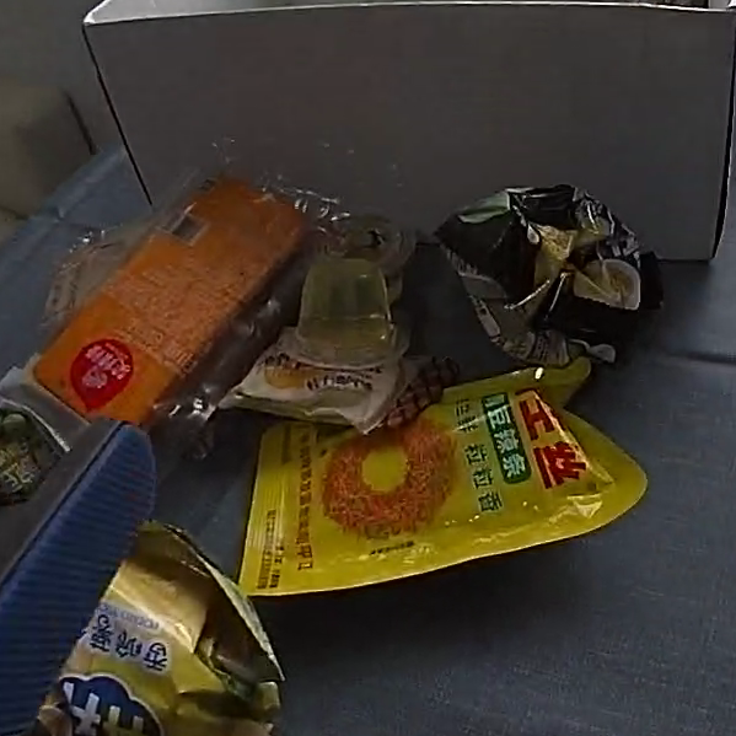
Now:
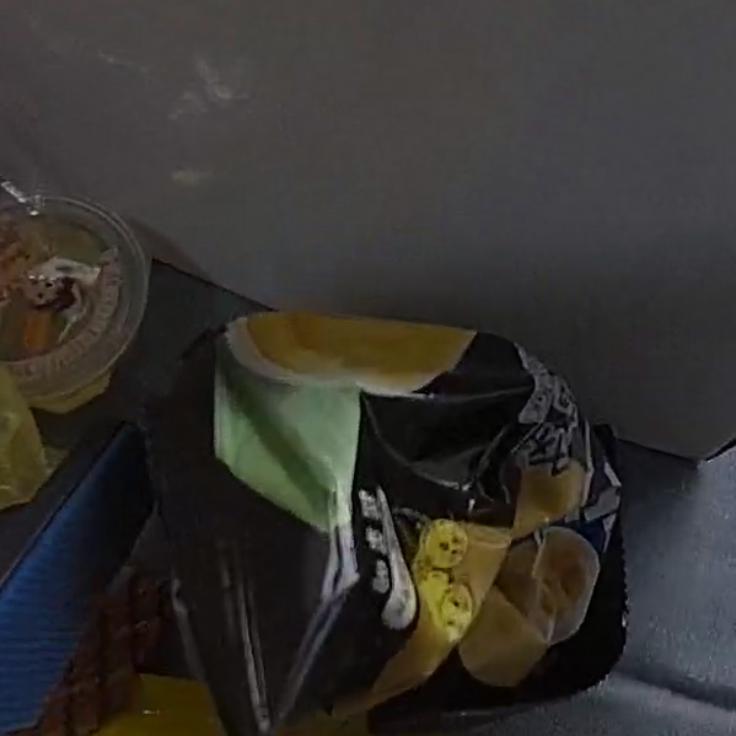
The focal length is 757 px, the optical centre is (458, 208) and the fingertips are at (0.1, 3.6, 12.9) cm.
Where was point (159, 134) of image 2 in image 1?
[385, 177]
